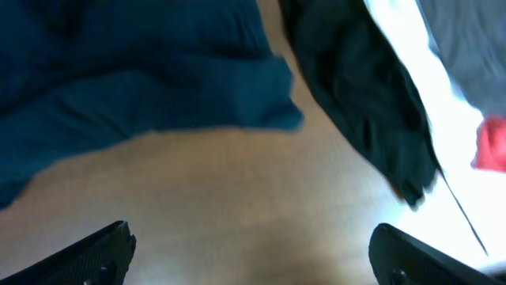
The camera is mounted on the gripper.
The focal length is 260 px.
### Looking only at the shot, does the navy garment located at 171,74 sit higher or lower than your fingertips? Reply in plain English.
In the shot, the navy garment located at 171,74 appears higher than the fingertips.

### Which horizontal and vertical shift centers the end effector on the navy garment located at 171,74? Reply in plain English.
Adjust 9.7 cm to the left and 1.7 cm up.

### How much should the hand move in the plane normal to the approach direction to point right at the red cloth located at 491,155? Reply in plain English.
Aligning the claw with the red cloth located at 491,155 in the end effector's frame takes 26.5 cm to the right and 6.0 cm down.

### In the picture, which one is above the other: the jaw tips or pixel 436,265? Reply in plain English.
The jaw tips appear above pixel 436,265 in the picture.

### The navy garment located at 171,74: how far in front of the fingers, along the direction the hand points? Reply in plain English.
About 23.9 cm along the axis.

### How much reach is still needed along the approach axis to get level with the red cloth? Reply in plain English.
Around 18.0 cm to go.

